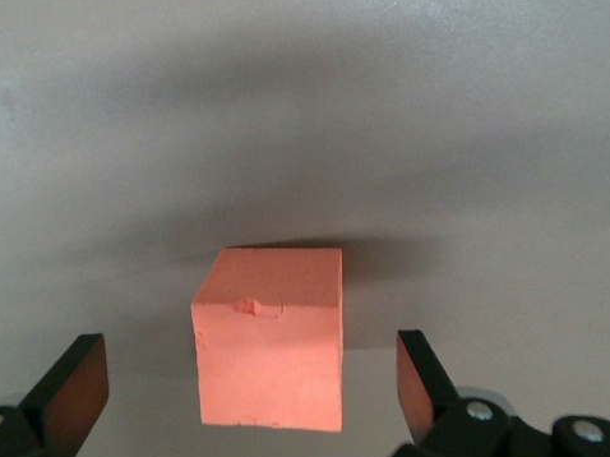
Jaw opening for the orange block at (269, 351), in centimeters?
I'd estimate 6.4 cm.
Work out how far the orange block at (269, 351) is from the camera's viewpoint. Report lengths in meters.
It's roughly 0.213 m from the lens.
